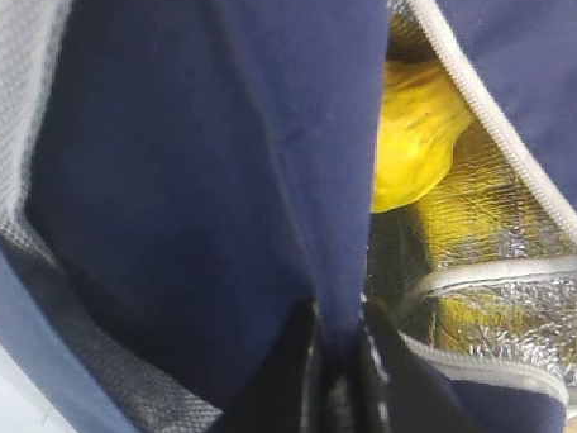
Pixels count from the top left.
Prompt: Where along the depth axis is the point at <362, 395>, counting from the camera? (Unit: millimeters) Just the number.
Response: 97

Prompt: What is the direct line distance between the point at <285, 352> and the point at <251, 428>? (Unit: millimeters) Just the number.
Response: 20

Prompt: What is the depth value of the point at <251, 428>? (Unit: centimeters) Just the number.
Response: 7.8

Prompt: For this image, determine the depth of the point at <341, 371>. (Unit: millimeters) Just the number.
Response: 103

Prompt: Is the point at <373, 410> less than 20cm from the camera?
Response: Yes

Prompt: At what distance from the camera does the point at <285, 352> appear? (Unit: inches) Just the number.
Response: 3.8

